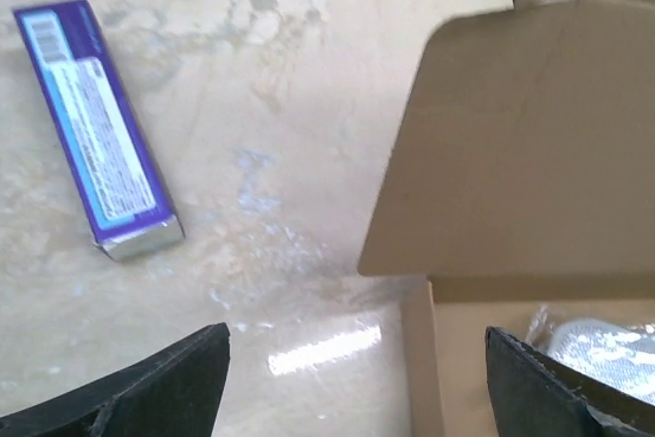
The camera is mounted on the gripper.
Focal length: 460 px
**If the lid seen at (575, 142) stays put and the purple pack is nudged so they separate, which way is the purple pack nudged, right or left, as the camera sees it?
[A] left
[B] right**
[A] left

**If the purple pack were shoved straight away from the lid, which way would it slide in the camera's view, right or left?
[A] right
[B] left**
[B] left

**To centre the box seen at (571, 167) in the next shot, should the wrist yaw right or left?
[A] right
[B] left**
[A] right

